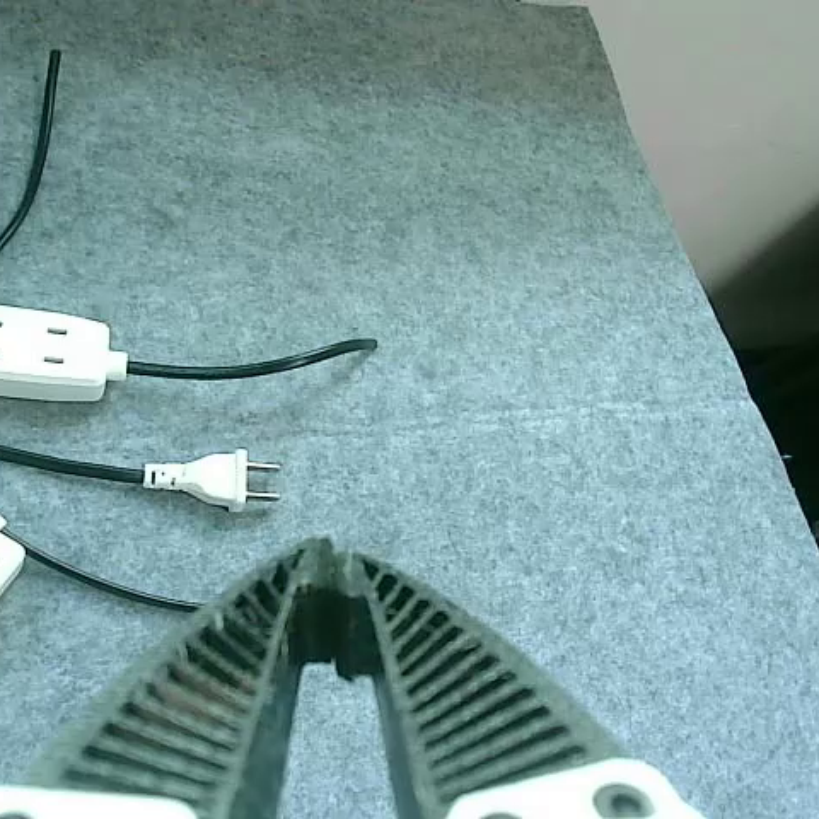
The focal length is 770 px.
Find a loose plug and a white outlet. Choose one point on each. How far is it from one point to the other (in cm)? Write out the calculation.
Loose plug: at (209, 482), depth ≈ 30.2 cm
White outlet: at (29, 352), depth ≈ 28.1 cm
Difference in the image plane ≈ 7.7 cm
Depth difference = 30.2 − 28.1 = 2.1 cm
Total distance = √(difference in the image plane² + depth difference²) = √(7.7² + 2.1²) = 8.0 cm
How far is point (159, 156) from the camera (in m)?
0.366
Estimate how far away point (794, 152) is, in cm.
85.0
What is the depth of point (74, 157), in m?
0.345
